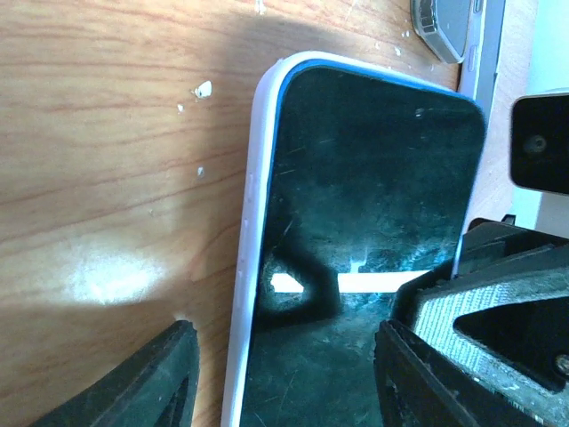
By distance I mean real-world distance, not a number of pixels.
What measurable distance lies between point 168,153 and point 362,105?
0.052 metres

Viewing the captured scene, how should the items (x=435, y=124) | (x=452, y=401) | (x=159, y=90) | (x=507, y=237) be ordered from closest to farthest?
(x=452, y=401) < (x=159, y=90) < (x=435, y=124) < (x=507, y=237)

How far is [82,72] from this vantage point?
6.8cm

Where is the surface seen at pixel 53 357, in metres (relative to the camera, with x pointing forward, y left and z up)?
(0.072, 0.047, -0.030)

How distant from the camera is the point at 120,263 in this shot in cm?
8.0

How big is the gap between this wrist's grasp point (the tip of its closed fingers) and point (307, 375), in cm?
2.1

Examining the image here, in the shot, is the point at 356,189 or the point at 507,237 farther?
the point at 507,237

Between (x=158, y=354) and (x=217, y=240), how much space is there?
1.46 inches

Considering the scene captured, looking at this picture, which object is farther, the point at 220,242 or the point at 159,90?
the point at 220,242

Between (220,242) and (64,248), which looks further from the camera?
(220,242)

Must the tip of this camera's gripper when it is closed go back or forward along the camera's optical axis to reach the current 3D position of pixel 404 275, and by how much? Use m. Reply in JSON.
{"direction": "forward", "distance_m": 0.018}

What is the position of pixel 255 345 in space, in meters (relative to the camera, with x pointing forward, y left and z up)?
(0.097, 0.007, -0.037)

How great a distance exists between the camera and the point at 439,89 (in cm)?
10.0

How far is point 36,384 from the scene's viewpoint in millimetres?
70

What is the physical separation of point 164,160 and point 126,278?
0.030 metres

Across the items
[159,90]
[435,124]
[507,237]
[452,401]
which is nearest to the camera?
[452,401]

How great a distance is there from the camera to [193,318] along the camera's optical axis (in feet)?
0.323

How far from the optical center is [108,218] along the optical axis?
76 mm

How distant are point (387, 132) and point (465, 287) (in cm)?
5.8

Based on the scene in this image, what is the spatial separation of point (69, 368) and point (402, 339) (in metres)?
0.073

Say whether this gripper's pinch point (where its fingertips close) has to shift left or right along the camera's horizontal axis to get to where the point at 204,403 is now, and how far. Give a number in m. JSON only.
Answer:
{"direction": "left", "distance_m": 0.025}

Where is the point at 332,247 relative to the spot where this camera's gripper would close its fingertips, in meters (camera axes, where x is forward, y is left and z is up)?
(0.004, -0.013, 0.025)

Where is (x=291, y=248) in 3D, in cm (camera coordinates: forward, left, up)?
(9.4, -0.3, -0.9)

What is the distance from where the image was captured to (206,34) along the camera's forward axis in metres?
0.089

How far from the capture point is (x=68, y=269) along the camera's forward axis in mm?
71

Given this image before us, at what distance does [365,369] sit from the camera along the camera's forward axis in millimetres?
117
